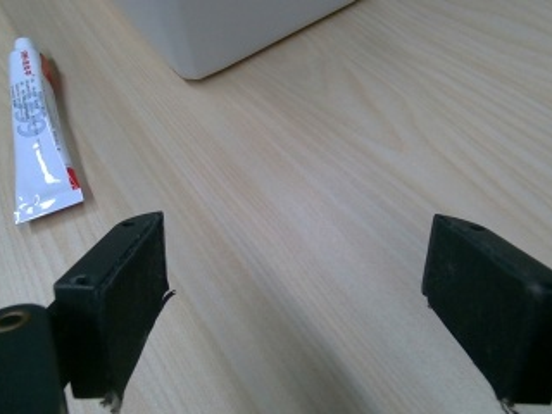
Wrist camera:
**Where along the depth axis is the tube, counting from the camera in cm?**
It's about 19.3 centimeters away.

**The point at (444,273) closer than 6 centimeters to the lens?**
no

**Is the point at (23,85) or the point at (335,323) the nearer one?**
The point at (335,323) is nearer the lens.

